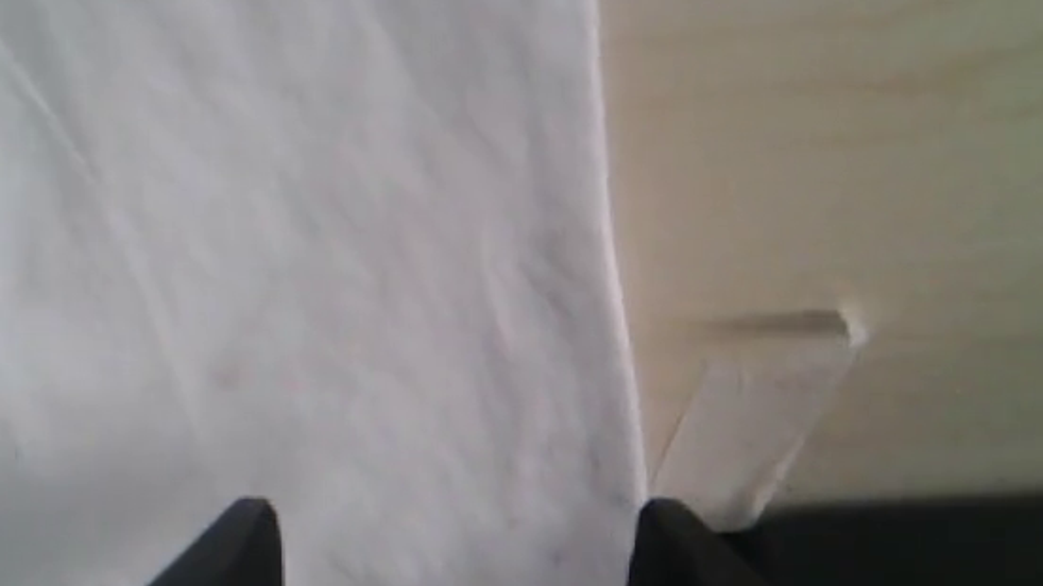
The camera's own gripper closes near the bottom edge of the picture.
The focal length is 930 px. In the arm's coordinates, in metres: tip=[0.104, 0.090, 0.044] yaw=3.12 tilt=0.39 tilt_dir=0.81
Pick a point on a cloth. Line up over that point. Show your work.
Cloth: pixel (231, 206)
Going straight down, the gripper lands at: (524, 355)
Gap right in the picture ≈ -0.049 m
Gap up in the picture ≈ 0.021 m
Picture right, in the arm's axes = (cos(yaw), sin(yaw)) = (cos(3.12), sin(3.12)) = (-1.000, 0.022)
Picture up, in the arm's axes = (-sin(yaw), cos(yaw)) = (-0.022, -1.000)
Move = gap right * picture right + gap up * picture up = -0.049 * (-1.000, 0.022) + 0.021 * (-0.022, -1.000) = (0.049, -0.022) m
New position = tip + move = (0.104, 0.090) + (0.049, -0.022) = (0.153, 0.068) m
Length of the move = sqrt(0.049^2 + (-0.022)^2) = 0.054 m
Already lined up (within 0.02 m)? 0.054 >= 0.02, so no
